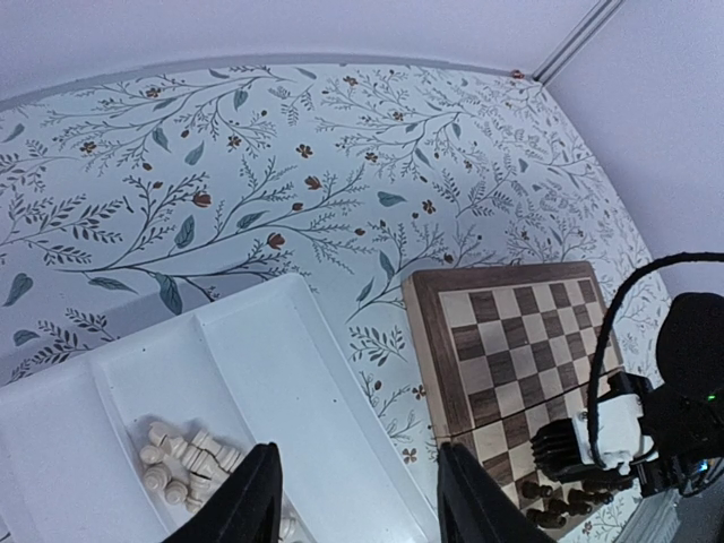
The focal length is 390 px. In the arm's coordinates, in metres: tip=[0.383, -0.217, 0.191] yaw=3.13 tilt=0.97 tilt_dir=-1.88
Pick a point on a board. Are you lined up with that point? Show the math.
Board: at (506, 336)
Going straight down, the gripper lands at: (260, 447)
Offset right in the image ≈ 0.214 m
Offset up in the image ≈ 0.096 m
Image right, in the arm's axes = (cos(yaw), sin(yaw)) = (cos(3.13), sin(3.13)) = (-1.000, 0.012)
Image up, in the arm's axes = (-sin(yaw), cos(yaw)) = (-0.012, -1.000)
Move = offset right × image right + offset up × image up = 0.214 × (-1.000, 0.012) + 0.096 × (-0.012, -1.000) = (-0.215, -0.093) m
New position = tip + move = (0.383, -0.217) + (-0.215, -0.093) = (0.168, -0.310) m
Distance to move = √((-0.215)² + (-0.093)²) = 0.234 m
Lined up (within 0.02 m)? 0.234 ≥ 0.02, so no
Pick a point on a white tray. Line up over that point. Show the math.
White tray: at (250, 367)
Going straight down, the gripper lands at: (260, 447)
Offset right in the image ≈ -0.011 m
Offset up in the image ≈ 0.058 m
Image right, in the arm's axes = (cos(yaw), sin(yaw)) = (cos(3.13), sin(3.13)) = (-1.000, 0.012)
Image up, in the arm's axes = (-sin(yaw), cos(yaw)) = (-0.012, -1.000)
Move = offset right × image right + offset up × image up = -0.011 × (-1.000, 0.012) + 0.058 × (-0.012, -1.000) = (0.010, -0.058) m
New position = tip + move = (0.383, -0.217) + (0.010, -0.058) = (0.393, -0.275) m
Distance to move = √(0.010² + (-0.058)²) = 0.059 m
Lined up before the move (within 0.02 m)? 0.059 ≥ 0.02, so no
